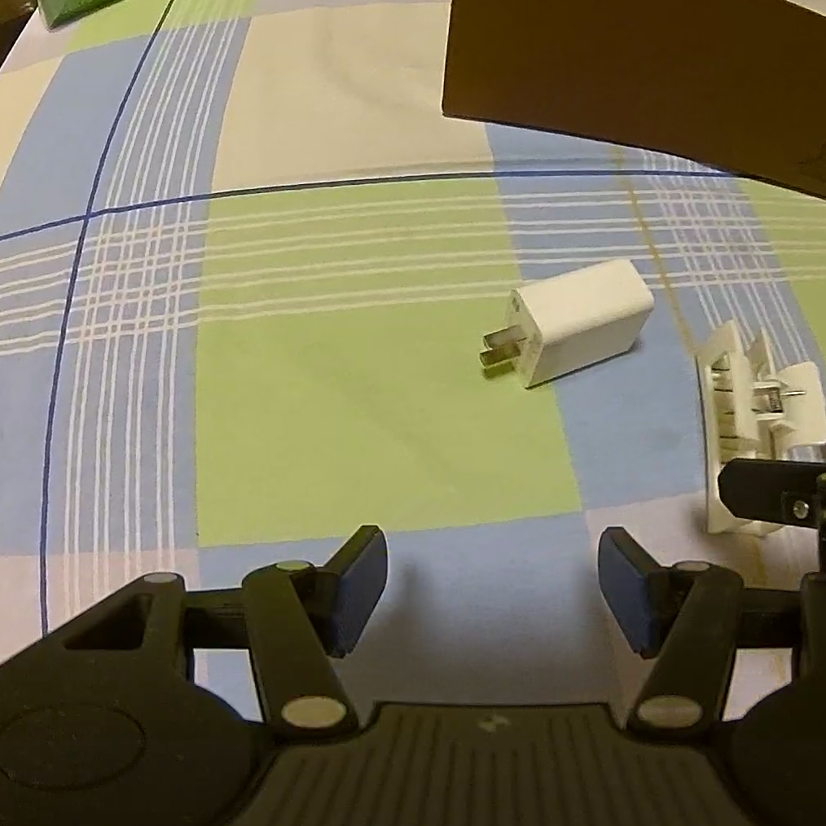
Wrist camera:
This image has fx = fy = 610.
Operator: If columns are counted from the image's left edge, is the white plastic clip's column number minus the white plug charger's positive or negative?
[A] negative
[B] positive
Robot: B
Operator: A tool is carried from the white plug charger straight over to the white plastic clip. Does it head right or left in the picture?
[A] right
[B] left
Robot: A
